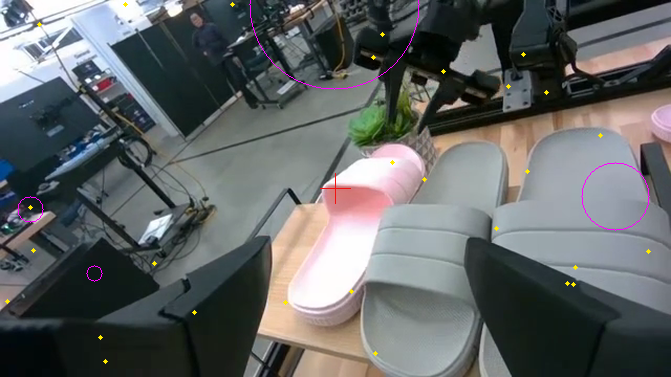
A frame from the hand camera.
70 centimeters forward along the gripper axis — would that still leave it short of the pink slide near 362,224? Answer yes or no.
no

